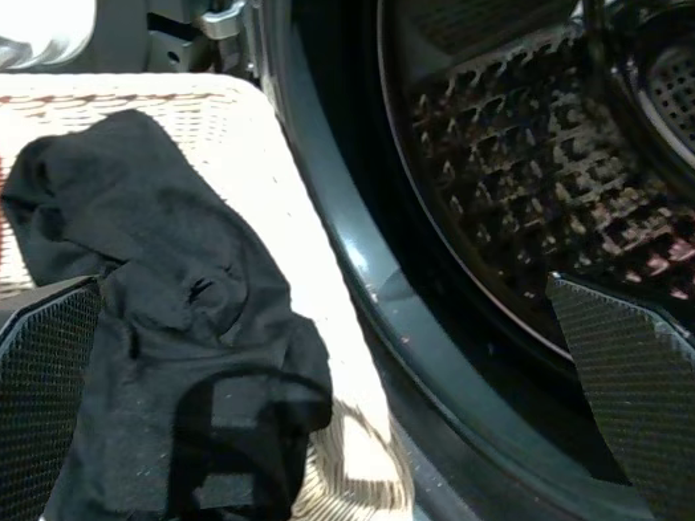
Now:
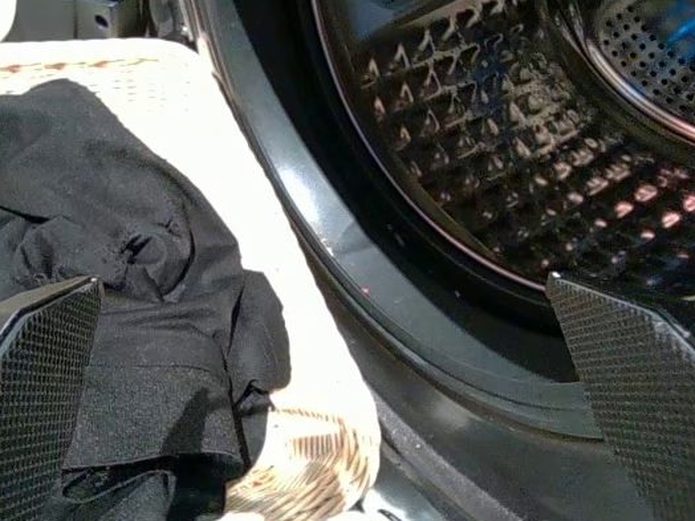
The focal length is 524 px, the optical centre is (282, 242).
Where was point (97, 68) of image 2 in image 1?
[165, 100]
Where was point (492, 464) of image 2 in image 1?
[511, 520]
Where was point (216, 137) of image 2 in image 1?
[275, 180]
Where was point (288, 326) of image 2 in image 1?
[332, 374]
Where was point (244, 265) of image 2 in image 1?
[294, 309]
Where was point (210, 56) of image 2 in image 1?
[275, 99]
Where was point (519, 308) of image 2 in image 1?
[551, 377]
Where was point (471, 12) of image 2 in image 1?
[526, 53]
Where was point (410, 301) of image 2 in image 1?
[447, 355]
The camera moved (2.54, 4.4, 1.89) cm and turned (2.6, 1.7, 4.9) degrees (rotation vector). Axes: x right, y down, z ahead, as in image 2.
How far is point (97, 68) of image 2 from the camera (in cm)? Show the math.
Same point in image 1: (165, 100)
Lens distortion: small
Without the rotation = (165, 100) rotated by (-2.6, -1.7, -4.9) degrees = (139, 135)
Parallax in y = 135 − 68 = 67 px
Pixels from centre = 135 − 242 = -107 px
Depth = (focal length × move down − pixels from centre × move ahead) / parallax = (524 × 4.4 − (-107) × 1.89) / 67 = (2305.6 − (-202.23)) / 67 = 2507.83 / 67 = 37.4 cm
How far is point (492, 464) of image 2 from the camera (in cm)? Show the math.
Same point in image 1: (511, 520)
Lens distortion: small
Without the rotation = (511, 520) rotated by (-2.6, -1.7, -4.9) degrees = (522, 527)
Parallax in y = 527 − 464 = 63 px
Pixels from centre = 527 − 242 = 285 px
Depth = (focal length × move down − pixels from centre × move ahead) / parallax = (524 × 4.4 − 285 × 1.89) / 63 = (2305.6 − 538.65) / 63 = 1766.95 / 63 = 28.0 cm
